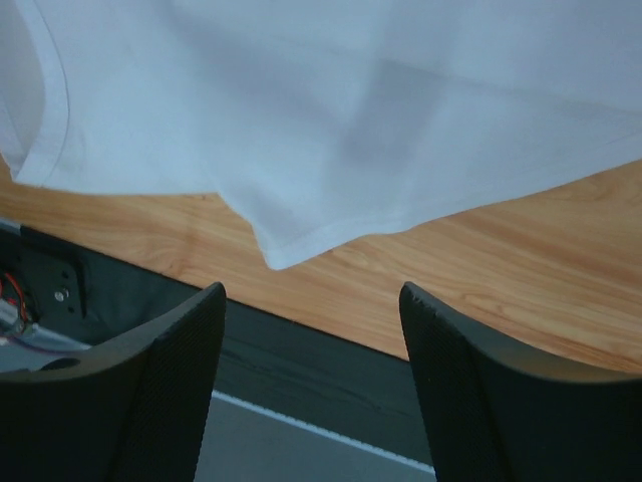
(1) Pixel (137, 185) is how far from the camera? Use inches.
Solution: About 10.1 in.
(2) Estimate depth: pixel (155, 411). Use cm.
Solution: About 8.5 cm.
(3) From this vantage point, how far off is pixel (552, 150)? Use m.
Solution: About 0.191 m.
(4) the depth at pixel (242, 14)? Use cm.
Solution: About 18.8 cm.
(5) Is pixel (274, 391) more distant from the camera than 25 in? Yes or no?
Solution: No.
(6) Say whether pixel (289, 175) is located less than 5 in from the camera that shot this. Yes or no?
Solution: No.
